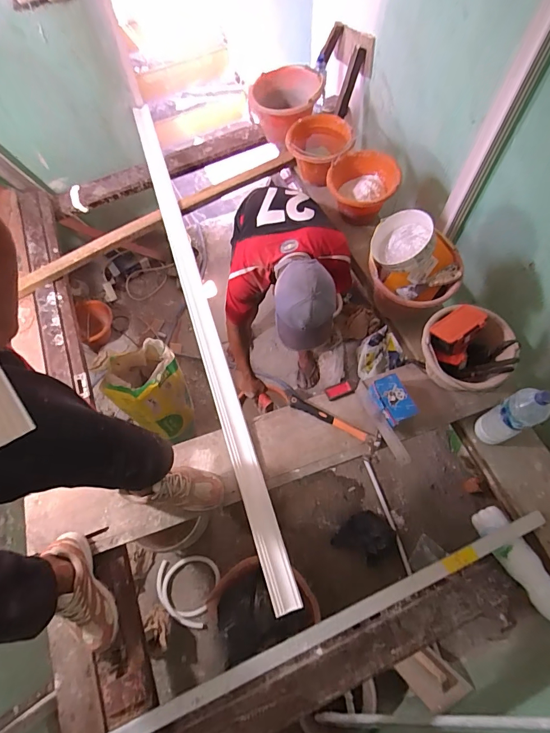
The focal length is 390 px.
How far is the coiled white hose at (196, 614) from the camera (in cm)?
170.1
